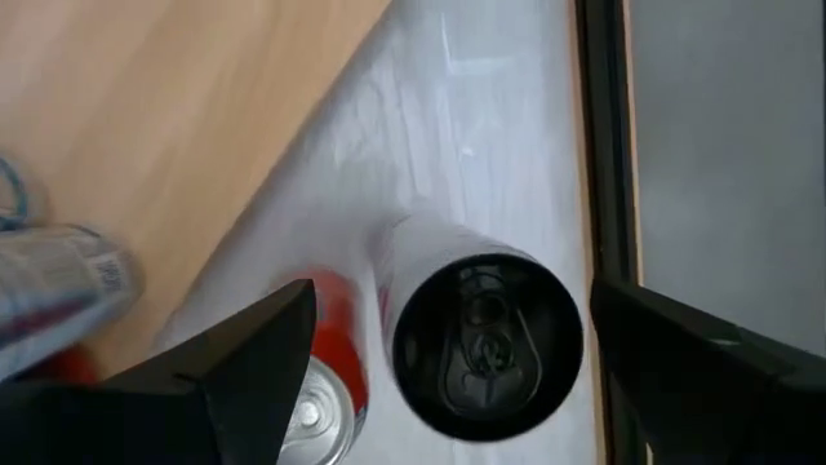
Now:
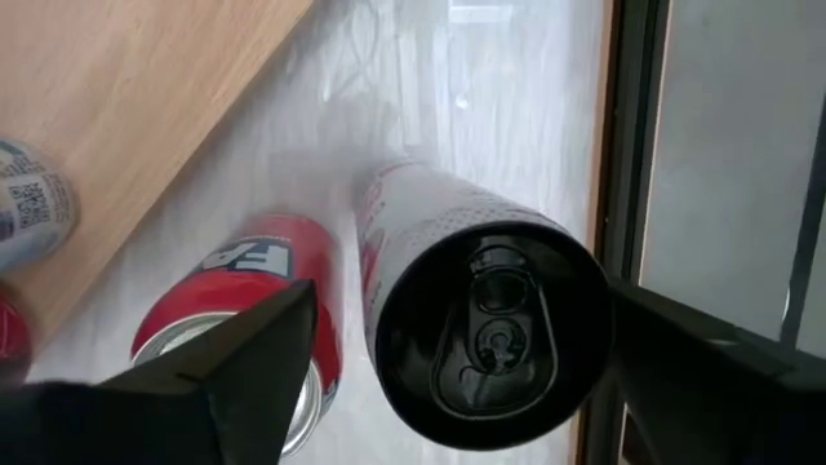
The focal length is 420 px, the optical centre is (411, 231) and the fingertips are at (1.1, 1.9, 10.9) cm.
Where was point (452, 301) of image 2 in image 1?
[448, 320]
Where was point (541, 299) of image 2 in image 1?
[519, 314]
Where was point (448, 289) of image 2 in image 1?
[445, 314]
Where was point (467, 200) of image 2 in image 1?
[456, 240]
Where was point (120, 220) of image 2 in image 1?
[177, 284]
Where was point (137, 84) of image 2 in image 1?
[186, 173]
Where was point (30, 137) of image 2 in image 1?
[105, 223]
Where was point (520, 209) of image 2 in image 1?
[495, 244]
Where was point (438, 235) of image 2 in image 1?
[431, 270]
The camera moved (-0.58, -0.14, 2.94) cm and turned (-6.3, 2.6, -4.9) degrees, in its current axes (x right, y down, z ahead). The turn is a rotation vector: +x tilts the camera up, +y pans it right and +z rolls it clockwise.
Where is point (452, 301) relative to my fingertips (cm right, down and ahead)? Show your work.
Match in image 1: (448, 320)
Lens distortion: small
With the camera's turn undone = (448, 320) rotated by (6.3, -2.6, 4.9) degrees = (423, 274)
Shift in x = 423 − 452 = -29 px
Pixels from centre = 423 − 411 = 12 px
Depth = (focal length × move right − pixels from centre × move ahead) / shift = (420 × (-0.58) − 12 × 2.94) / (-29) = (-243.6 − 35.28) / (-29) = -278.88 / (-29) = 9.6 cm
Right of the camera = (x − centre x) × depth / focal length = (452 − 411) × 9.6 / 420 = 0.9 cm
Down from the camera = (y − centre y) × depth / focal length = (301 − 231) × 9.6 / 420 = 1.6 cm
From the fingertips = (right, down, depth) − fingertips = (0.9, 1.6, 9.6) − (1.1, 1.9, 10.9) = (-0.2, -0.3, -1.3) cm
If I closed now, would that point be between the fingertips? yes
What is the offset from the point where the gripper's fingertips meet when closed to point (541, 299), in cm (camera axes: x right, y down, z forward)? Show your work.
Match in image 1: (519, 314)
Lens distortion: small
With the camera's turn undone = (519, 314) rotated by (6.3, -2.6, 4.9) degrees = (492, 274)
Shift in x = 492 − 541 = -49 px
Pixels from centre = 492 − 411 = 81 px
Depth = (focal length × move right − pixels from centre × move ahead) / shift = (420 × (-0.58) − 81 × 2.94) / (-49) = (-243.6 − 238.14) / (-49) = -481.74 / (-49) = 9.8 cm
Right of the camera = (x − centre x) × depth / focal length = (541 − 411) × 9.8 / 420 = 3.0 cm
Down from the camera = (y − centre y) × depth / focal length = (299 − 231) × 9.8 / 420 = 1.6 cm
From the fingertips = (right, down, depth) − fingertips = (3.0, 1.6, 9.8) − (1.1, 1.9, 10.9) = (1.9, -0.3, -1.1) cm
If I closed now, would that point be between the fingertips? yes
